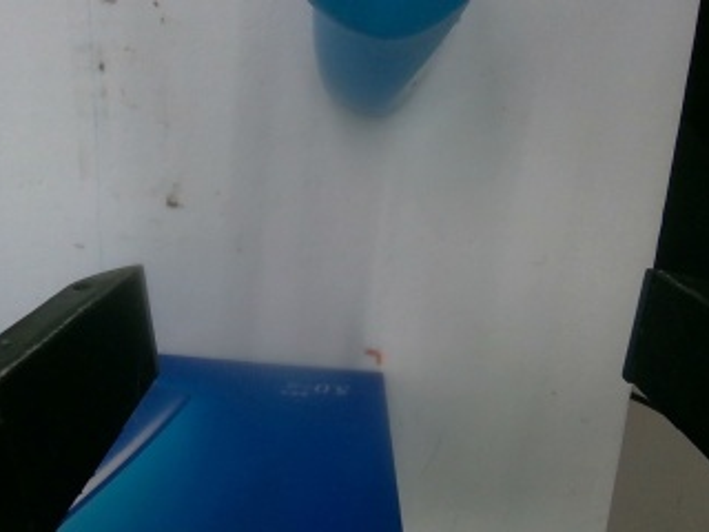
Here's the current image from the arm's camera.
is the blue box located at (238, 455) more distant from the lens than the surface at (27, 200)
no
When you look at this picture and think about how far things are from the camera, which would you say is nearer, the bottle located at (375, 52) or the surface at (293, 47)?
the bottle located at (375, 52)
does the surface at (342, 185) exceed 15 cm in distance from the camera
yes
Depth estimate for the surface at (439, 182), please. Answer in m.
approximately 0.249 m
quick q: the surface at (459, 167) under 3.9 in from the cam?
no
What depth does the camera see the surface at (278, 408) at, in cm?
approximately 21.8 cm
